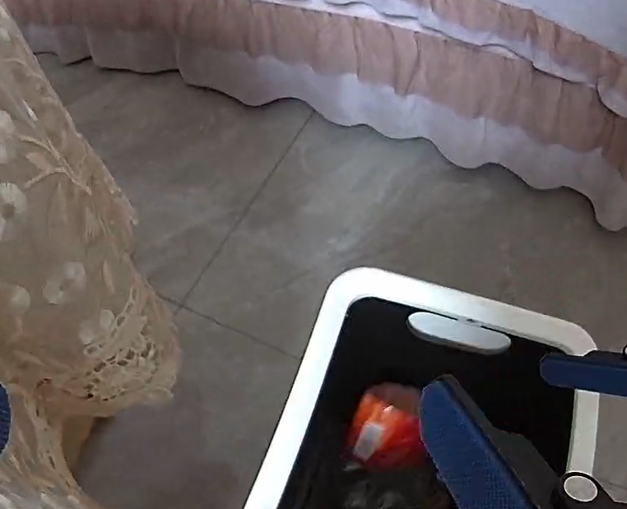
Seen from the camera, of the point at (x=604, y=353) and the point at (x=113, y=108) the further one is the point at (x=113, y=108).
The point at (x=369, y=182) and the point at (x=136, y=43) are 52.8 centimetres apart.
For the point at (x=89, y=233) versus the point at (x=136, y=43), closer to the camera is the point at (x=89, y=233).
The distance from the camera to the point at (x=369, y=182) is 79.6 centimetres.
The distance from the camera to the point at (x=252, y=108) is 89.6 centimetres.
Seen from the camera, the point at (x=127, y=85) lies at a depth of 94.9 centimetres.
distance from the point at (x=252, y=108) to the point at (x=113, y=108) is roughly 27.8 centimetres
